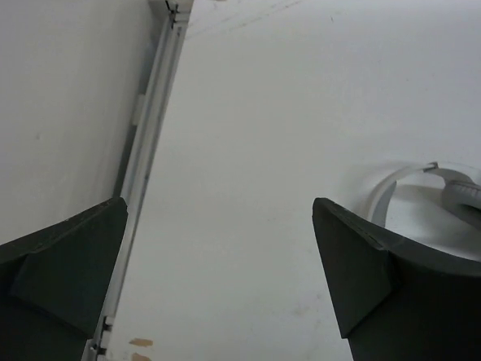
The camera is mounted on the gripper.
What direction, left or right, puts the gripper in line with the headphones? Right
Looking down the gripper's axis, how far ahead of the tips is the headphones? About 0.135 m
